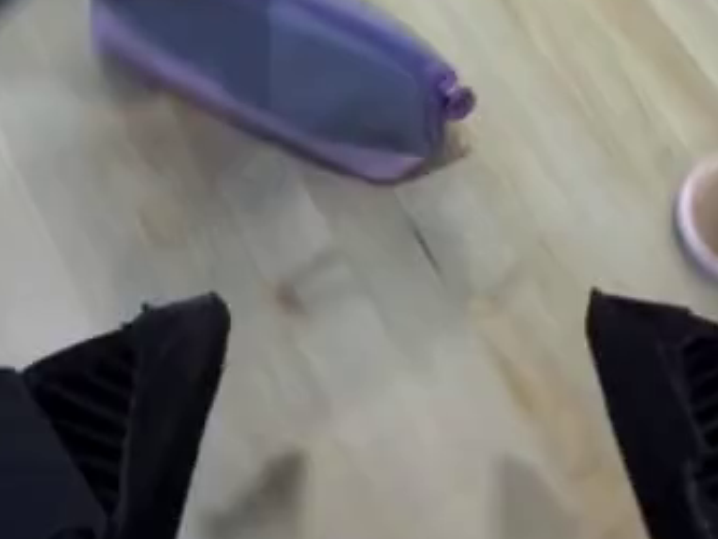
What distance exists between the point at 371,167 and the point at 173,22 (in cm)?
13.4

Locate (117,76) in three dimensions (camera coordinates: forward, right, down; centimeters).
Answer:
(48.6, -14.6, -11.7)

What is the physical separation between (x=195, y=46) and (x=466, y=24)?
0.182 m

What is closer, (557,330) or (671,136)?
(557,330)

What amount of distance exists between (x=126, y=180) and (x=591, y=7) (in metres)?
0.324

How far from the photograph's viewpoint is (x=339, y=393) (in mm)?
429

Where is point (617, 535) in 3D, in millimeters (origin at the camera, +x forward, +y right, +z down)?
(415, 138, 142)

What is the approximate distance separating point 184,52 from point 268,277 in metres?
0.134

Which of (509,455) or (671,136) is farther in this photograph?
(671,136)

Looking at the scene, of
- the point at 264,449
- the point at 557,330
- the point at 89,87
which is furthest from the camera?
the point at 89,87

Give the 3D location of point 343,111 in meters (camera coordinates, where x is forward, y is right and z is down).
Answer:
(0.424, -0.008, -0.085)

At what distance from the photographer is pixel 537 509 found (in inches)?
16.41

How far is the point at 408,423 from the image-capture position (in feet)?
1.399

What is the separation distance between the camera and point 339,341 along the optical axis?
43.9 cm

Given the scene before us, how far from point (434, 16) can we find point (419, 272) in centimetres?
18.0

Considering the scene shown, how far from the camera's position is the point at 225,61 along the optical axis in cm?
43.1

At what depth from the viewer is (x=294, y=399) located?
42.7cm

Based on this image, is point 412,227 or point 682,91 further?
point 682,91

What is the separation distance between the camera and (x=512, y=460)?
424 millimetres

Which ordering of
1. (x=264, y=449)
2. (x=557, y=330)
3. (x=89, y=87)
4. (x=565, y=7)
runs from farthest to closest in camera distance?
1. (x=565, y=7)
2. (x=89, y=87)
3. (x=557, y=330)
4. (x=264, y=449)

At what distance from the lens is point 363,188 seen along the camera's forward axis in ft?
1.544

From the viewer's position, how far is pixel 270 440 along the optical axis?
41.9 cm

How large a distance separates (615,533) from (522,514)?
0.051 m
